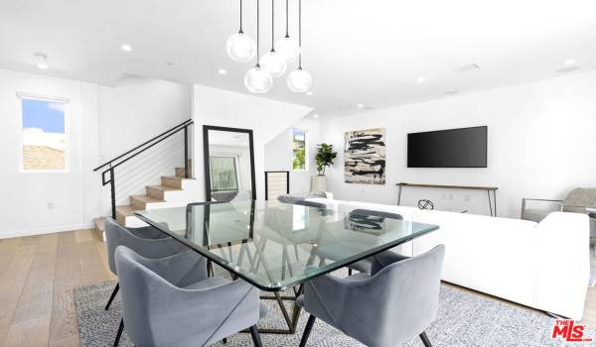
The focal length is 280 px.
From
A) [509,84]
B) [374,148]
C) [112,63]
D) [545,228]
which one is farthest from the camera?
[374,148]

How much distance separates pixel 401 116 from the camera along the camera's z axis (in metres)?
6.73

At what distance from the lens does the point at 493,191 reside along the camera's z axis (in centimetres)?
540

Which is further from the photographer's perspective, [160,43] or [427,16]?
[160,43]

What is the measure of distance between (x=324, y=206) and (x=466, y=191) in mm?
4106

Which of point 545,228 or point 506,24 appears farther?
point 506,24

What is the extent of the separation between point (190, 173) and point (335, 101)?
3.35 metres

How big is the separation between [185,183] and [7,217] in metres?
2.52

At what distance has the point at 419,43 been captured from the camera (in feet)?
10.8

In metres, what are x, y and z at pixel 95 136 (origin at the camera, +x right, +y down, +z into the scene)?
(-3.44, -0.63, 4.83)

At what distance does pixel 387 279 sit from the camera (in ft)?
3.62

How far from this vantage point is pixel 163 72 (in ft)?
14.2

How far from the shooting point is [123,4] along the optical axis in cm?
249

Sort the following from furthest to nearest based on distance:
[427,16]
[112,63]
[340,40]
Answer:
[112,63]
[340,40]
[427,16]

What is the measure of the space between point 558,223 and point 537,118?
3839 mm

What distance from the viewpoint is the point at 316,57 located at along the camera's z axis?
375cm

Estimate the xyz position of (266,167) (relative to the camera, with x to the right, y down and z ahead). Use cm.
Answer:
(-82, -17, 739)

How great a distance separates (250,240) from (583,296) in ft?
7.84

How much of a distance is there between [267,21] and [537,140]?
4.98m

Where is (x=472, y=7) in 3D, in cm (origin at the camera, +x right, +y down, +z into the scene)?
(156, -149, 254)

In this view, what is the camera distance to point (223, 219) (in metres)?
2.31

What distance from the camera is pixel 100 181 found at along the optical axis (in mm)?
4902

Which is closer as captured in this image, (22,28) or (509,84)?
(22,28)
